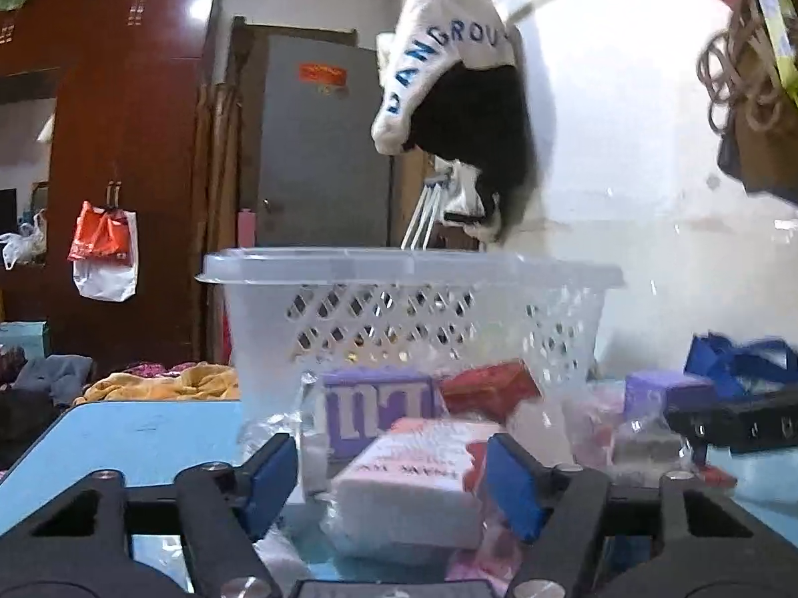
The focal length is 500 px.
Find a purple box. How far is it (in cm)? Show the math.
Position in the image: (363, 400)
Endpoints: (323, 418), (434, 398)
Span in the image = sqrt((434 - 323)^2 + (418 - 398)^2) = 113 px
Real span: about 5.4 cm
Distance from the camera = focal length * real span / span in the image = 500 * 5.4 / 113 = 23.9 cm
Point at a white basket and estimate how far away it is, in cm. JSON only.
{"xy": [318, 310], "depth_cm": 26.9}
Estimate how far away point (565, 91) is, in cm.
119.5
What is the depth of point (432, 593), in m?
0.062
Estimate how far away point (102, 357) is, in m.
2.169
